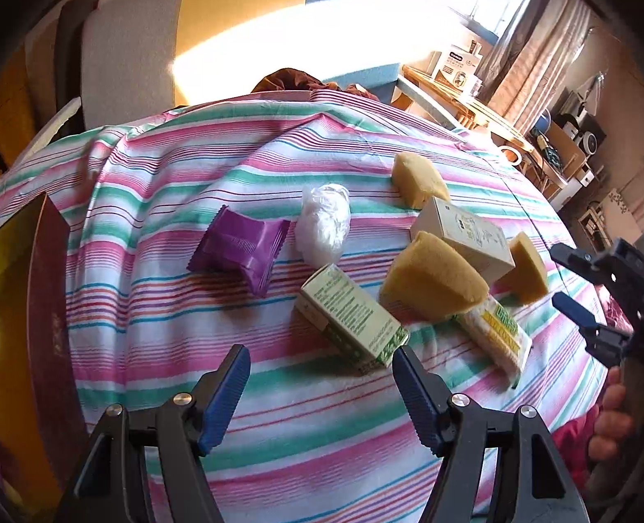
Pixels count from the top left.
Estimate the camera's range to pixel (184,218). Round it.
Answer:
0.18 metres
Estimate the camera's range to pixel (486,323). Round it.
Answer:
0.19 metres
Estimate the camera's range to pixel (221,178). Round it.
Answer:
0.21 metres
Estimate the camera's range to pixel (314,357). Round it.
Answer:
0.16 metres
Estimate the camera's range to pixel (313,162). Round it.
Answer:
0.27 metres
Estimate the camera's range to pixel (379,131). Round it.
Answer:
0.36 metres
